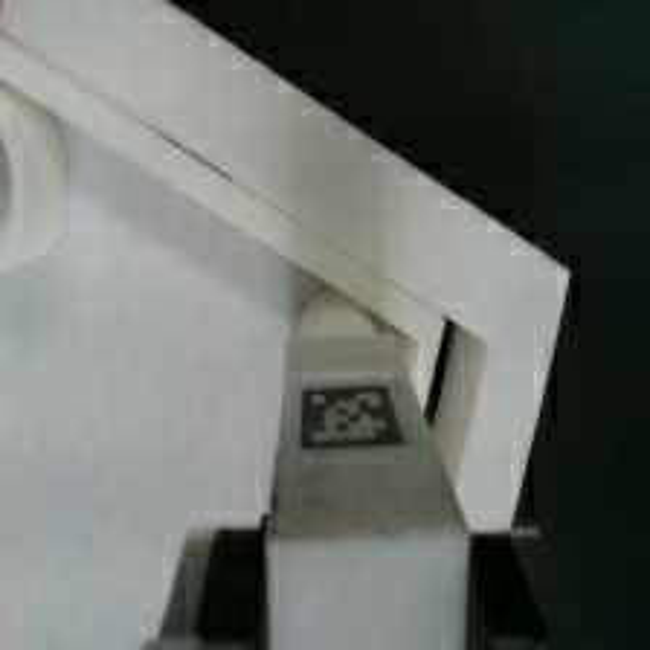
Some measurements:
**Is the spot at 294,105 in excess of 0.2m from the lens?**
no

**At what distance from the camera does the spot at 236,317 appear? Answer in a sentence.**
The camera's distance to the spot at 236,317 comes out to 0.163m.

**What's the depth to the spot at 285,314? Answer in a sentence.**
Measured from the camera, the spot at 285,314 is 0.164m away.

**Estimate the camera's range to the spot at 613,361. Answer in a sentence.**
From the lens, the spot at 613,361 is about 0.173m away.

